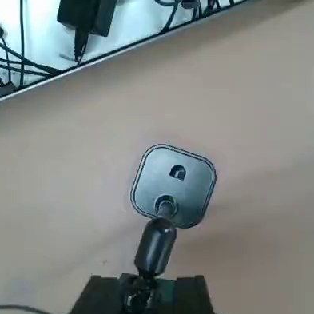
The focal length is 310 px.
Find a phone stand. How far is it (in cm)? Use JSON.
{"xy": [174, 183], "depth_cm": 50.2}
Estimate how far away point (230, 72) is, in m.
0.517
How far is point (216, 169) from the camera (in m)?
0.518
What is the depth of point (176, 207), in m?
0.502
